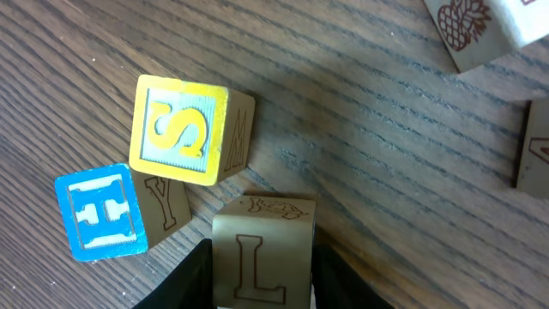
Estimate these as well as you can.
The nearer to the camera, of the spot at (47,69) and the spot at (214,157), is the spot at (214,157).
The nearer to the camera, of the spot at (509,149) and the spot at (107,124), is the spot at (509,149).
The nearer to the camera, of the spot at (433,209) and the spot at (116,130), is the spot at (433,209).
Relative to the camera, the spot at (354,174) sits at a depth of 0.105 meters.
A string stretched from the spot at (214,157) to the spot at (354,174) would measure 0.054 meters.
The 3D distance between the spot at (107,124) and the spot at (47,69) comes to 0.040 meters.
